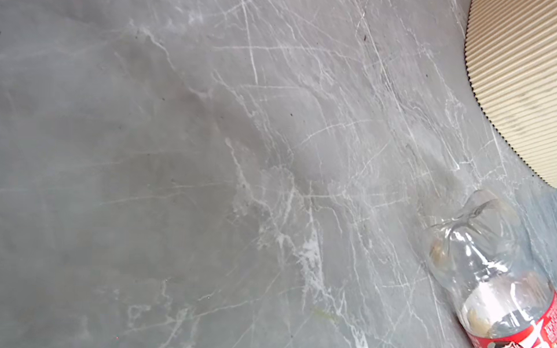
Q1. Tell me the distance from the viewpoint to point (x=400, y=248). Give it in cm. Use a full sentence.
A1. Measured from the camera, point (x=400, y=248) is 23.7 cm away.

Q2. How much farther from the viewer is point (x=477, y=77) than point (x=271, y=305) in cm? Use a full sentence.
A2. The depth of point (x=477, y=77) exceeds that of point (x=271, y=305) by 11.8 cm.

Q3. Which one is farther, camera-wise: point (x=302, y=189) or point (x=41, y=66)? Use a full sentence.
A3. Between point (x=302, y=189) and point (x=41, y=66), the one lying at greater depth is point (x=302, y=189).

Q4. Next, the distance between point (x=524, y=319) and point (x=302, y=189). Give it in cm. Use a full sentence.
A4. As the crow flies, point (x=524, y=319) to point (x=302, y=189) is 14.9 cm.

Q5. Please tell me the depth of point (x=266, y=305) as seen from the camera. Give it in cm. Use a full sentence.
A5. Point (x=266, y=305) lies at roughly 18.9 cm from the camera.

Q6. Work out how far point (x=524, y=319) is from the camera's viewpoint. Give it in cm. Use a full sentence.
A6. By my estimate, point (x=524, y=319) is 20.1 cm from the camera.

